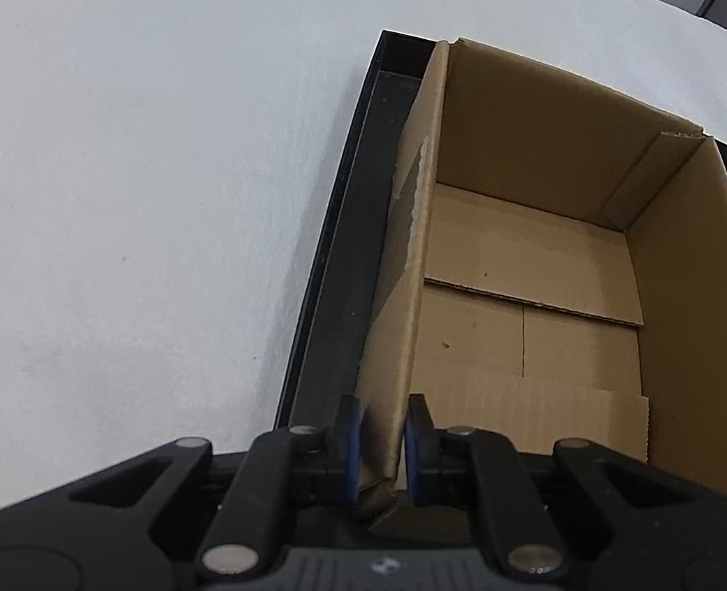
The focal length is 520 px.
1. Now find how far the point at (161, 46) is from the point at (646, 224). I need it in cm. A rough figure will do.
Approx. 35 centimeters
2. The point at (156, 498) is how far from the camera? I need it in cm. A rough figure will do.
Approx. 7 centimeters
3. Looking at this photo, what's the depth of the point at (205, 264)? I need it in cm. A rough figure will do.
Approx. 26 centimeters
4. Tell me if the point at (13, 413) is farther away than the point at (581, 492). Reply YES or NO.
YES
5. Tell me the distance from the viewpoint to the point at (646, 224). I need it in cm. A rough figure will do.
Approx. 27 centimeters
